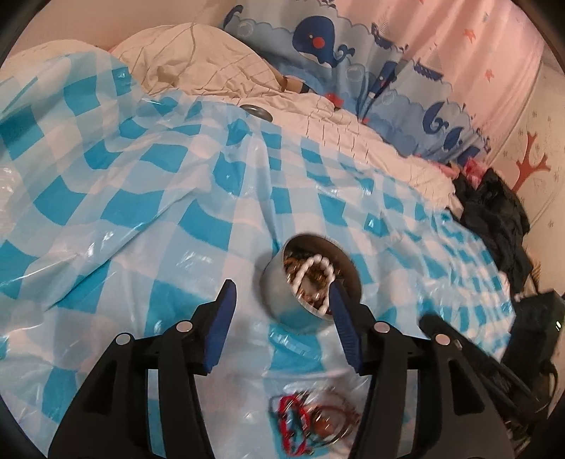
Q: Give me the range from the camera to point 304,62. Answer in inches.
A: 29.1 in.
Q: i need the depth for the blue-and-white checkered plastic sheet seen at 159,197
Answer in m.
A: 0.191 m.
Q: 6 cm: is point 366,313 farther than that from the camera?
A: Yep.
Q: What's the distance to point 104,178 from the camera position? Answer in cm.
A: 19.4 cm.
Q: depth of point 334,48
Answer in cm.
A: 67.2 cm.
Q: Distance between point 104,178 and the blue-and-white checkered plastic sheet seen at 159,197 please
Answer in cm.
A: 9.8 cm.
